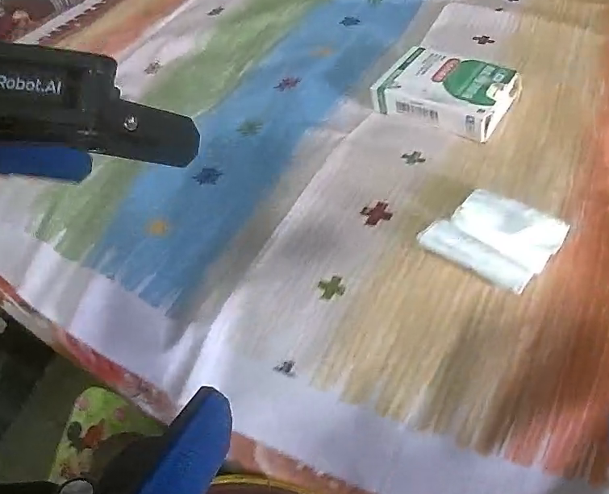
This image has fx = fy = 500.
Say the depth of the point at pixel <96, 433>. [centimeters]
61.2cm.
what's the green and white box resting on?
the patterned tablecloth
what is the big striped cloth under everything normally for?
It's normally used to cover and protect a table.
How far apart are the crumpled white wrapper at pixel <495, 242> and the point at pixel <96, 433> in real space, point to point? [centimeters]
Just about 59.4cm.
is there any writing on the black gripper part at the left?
Yes, there's white lettering on it that includes "Robot.AI".
